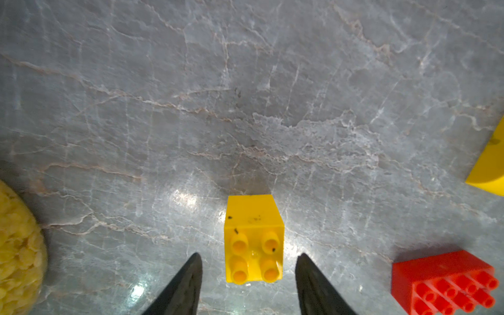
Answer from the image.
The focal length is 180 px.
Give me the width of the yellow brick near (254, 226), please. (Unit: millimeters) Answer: I'd say 31 mm.
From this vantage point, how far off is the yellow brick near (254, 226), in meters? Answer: It's about 0.090 m away.
